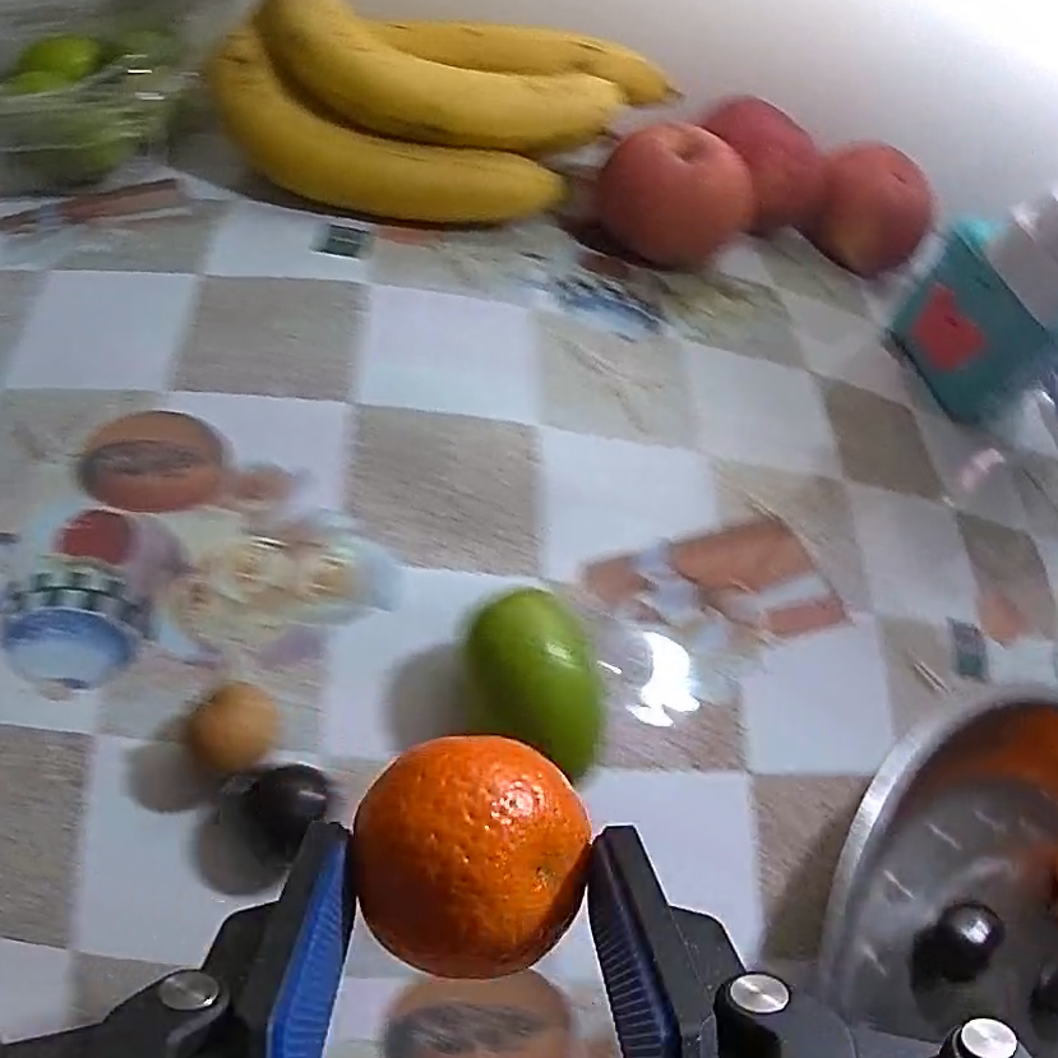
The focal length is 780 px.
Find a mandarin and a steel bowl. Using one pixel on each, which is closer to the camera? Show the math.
Mandarin: at (474, 835), depth ≈ 10.8 cm
Steel bowl: at (962, 812), depth ≈ 24.8 cm
Comparison: 10.8 < 24.8
Closer to the camera: mandarin
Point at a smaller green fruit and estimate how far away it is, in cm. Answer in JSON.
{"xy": [69, 58], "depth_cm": 29.5}
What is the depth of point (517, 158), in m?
0.300
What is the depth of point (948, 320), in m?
0.316
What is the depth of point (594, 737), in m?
0.209
